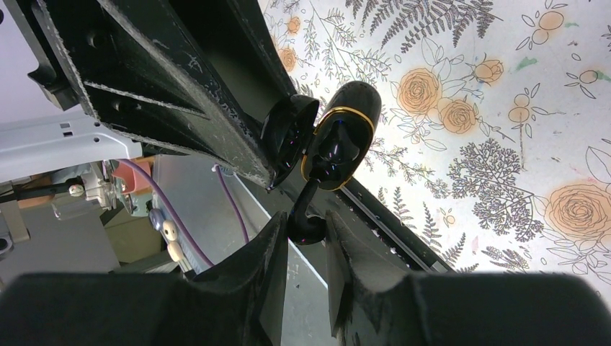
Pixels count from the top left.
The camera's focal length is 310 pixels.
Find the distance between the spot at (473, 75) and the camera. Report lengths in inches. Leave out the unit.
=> 9.4
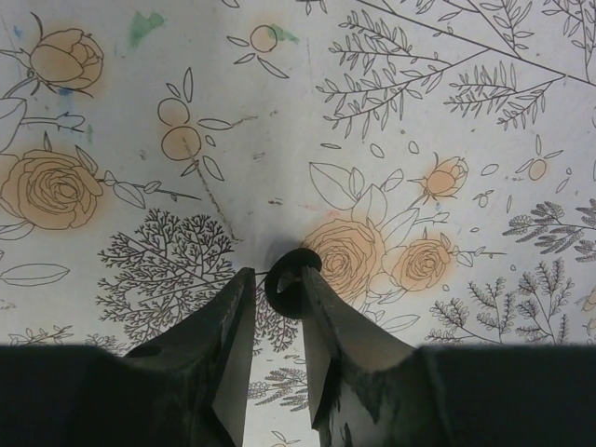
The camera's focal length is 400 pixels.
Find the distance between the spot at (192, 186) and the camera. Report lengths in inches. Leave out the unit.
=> 5.4
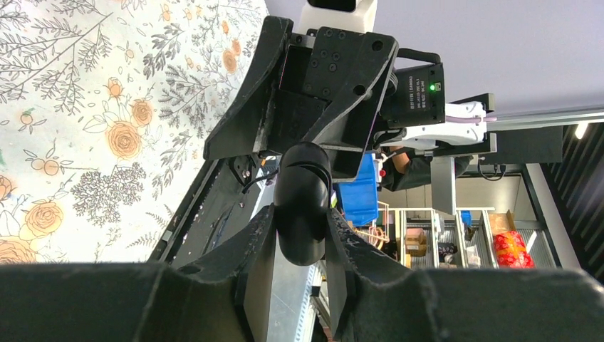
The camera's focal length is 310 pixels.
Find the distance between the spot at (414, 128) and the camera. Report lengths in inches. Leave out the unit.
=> 15.6
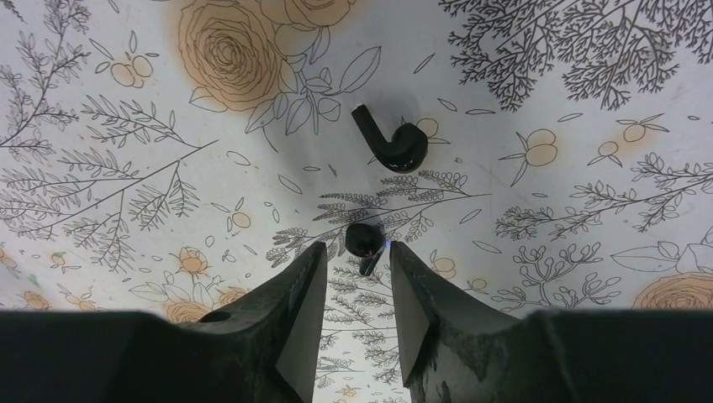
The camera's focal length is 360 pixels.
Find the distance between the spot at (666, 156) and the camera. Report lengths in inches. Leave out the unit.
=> 5.1
